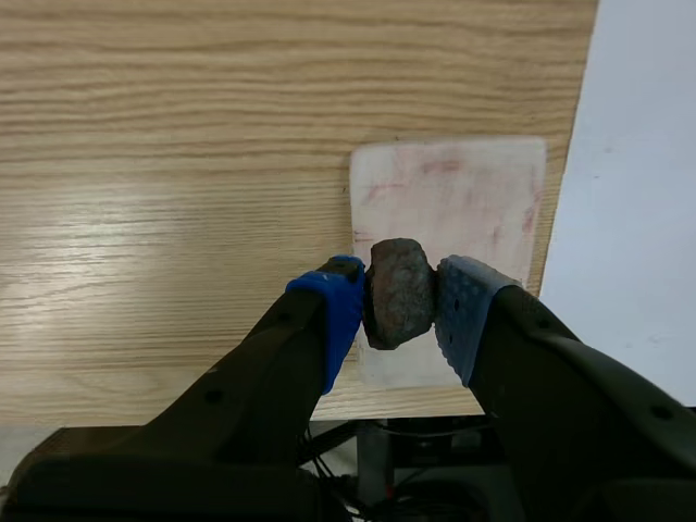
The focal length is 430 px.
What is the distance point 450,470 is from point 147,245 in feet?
1.328

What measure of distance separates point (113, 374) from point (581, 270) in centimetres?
20.1

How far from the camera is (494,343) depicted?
10.8cm

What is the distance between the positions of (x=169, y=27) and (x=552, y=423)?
144 mm

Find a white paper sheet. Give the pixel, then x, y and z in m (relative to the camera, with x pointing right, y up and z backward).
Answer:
(641, 163), at (0.100, 0.036, -0.147)

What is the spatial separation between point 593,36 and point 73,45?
0.155 m

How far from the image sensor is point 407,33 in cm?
12.6

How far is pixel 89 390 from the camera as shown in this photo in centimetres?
19.1

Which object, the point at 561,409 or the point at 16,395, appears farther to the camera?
the point at 16,395

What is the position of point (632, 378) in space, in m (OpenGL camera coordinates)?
(0.052, -0.020, -0.078)

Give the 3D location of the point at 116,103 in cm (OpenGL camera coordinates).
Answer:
(-7.4, 5.2, -13.3)

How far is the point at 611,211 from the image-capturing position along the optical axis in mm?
155

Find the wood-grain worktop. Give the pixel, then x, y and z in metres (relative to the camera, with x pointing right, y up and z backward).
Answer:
[162, 140], at (-0.062, 0.042, -0.139)

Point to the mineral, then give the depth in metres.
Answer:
(399, 285), 0.126 metres

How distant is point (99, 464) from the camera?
5.2 centimetres

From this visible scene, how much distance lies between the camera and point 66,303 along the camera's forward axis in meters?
0.168

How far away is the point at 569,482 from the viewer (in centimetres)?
8.3

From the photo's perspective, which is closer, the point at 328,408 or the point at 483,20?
the point at 483,20

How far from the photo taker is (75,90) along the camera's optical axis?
13.1cm

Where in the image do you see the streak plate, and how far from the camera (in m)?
(456, 201), 0.139 m

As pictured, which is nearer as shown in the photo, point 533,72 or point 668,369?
point 533,72
